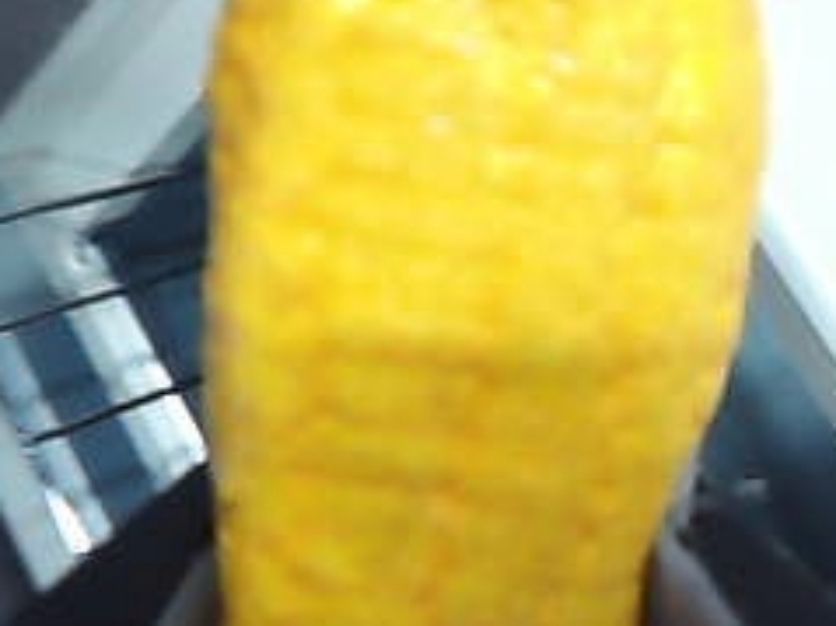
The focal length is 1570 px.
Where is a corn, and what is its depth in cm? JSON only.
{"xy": [484, 92], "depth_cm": 9.1}
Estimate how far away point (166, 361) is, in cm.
34.4
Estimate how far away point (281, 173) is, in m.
0.093
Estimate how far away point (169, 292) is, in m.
0.353
